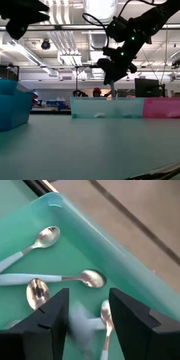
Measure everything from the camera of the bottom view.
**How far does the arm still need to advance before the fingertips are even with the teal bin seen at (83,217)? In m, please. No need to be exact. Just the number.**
0.14

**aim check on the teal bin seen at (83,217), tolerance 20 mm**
No

